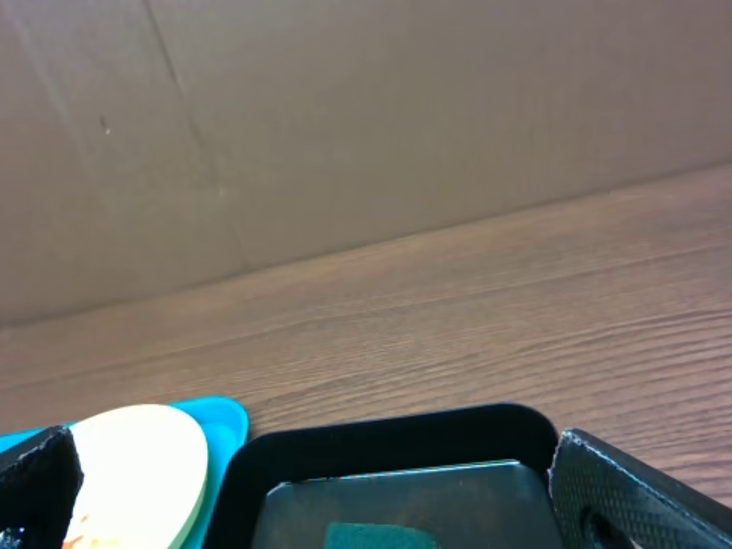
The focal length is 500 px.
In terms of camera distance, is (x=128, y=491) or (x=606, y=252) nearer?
(x=128, y=491)

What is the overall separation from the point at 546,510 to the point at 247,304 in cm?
38.7

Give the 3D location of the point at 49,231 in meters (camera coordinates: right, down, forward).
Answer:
(-0.414, -0.057, 0.604)

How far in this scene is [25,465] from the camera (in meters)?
0.07

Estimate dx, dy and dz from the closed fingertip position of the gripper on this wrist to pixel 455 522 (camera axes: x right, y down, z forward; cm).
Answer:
(5.8, 9.9, 17.9)

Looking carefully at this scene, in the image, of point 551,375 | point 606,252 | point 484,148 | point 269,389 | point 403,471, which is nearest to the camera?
point 403,471

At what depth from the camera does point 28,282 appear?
0.64 m

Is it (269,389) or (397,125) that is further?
(397,125)

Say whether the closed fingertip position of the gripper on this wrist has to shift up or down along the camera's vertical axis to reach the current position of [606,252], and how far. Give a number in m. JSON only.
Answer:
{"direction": "up", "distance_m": 0.055}

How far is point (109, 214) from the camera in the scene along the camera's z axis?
0.59m

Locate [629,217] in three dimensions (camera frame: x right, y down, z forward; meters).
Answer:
(0.268, -0.059, 0.537)

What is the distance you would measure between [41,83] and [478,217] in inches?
20.81

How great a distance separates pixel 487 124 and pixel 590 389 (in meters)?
0.33

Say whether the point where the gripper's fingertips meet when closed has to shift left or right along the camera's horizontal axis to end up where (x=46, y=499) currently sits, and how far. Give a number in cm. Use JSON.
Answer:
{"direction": "left", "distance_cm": 4.4}

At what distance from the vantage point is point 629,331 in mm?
383

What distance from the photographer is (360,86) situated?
0.54 m

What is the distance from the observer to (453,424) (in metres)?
0.29

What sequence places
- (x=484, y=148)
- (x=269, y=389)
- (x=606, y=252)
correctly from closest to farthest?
(x=269, y=389)
(x=606, y=252)
(x=484, y=148)

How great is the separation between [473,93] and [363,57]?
124 millimetres

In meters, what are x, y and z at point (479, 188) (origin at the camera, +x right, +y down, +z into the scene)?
(0.131, -0.101, 0.595)

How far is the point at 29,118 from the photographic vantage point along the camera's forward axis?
1.759 ft

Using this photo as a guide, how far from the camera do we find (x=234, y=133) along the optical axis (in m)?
0.56

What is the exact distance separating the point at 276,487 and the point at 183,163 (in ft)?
1.32

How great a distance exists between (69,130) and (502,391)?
543 mm

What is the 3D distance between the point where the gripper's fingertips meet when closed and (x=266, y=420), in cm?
30.6

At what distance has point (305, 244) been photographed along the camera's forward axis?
624 millimetres

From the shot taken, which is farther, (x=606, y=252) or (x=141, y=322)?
(x=141, y=322)
